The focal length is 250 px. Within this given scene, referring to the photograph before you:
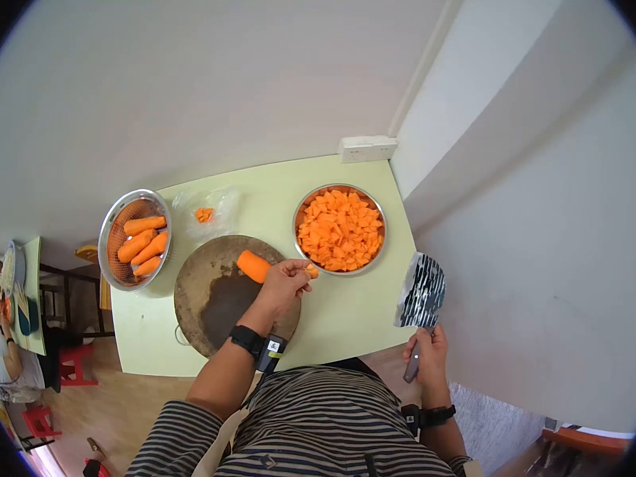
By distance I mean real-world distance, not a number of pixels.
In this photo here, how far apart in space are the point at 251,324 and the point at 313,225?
304 millimetres

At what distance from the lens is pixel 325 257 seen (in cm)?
58.8

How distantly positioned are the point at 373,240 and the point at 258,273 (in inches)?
11.79

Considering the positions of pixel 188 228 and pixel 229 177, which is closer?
pixel 188 228

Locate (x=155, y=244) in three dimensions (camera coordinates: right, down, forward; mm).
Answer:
(-449, 18, 568)

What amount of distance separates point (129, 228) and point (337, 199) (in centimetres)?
62.3

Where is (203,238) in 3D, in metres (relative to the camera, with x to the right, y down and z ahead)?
(-0.304, 0.001, 0.604)

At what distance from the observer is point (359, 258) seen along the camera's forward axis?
0.607 m

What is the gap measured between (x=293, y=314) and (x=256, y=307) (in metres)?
0.182

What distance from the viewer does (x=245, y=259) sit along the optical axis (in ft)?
1.848

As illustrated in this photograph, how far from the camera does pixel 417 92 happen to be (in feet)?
1.520

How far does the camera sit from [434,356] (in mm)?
368

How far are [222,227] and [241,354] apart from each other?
1.203ft

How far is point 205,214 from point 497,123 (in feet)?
2.401

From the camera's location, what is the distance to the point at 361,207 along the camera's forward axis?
2.101 ft

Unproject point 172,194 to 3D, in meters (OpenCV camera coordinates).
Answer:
(-0.393, -0.116, 0.568)

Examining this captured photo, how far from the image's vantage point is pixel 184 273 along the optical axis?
564mm

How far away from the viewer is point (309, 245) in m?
0.606

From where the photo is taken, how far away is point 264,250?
592 mm
